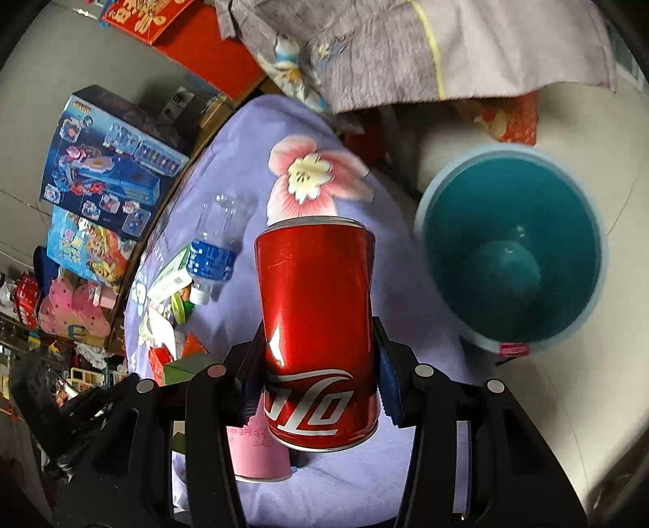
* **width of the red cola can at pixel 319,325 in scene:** 4 cm.
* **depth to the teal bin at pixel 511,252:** 34 cm.
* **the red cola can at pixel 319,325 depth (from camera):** 8 cm.
